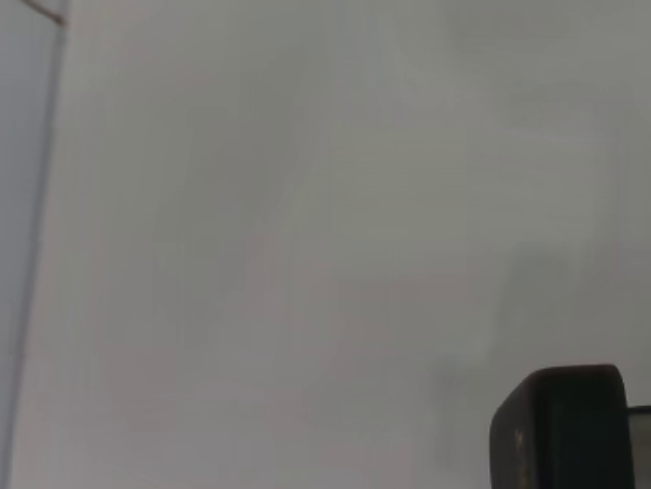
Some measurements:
Operator: Checking: how far is the pale counter @ (x=320, y=142) from my camera right now?
Robot: 14.8 inches
